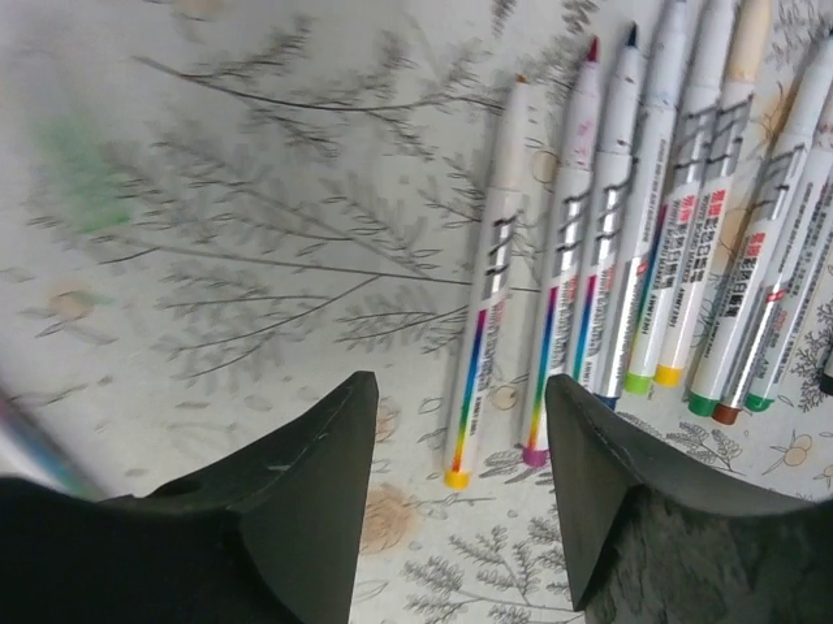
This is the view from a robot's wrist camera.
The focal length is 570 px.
> Verify: TCP axis passes within 2 in of the green cap @ (702,406). Reply YES or NO.
NO
> In this image, how far are the gripper's fingertips from the pen barrel @ (572,181)? Roughly is fine. Answer in a sentence.
Distance from the claw tips to the pen barrel @ (572,181) is estimated at 3 in.
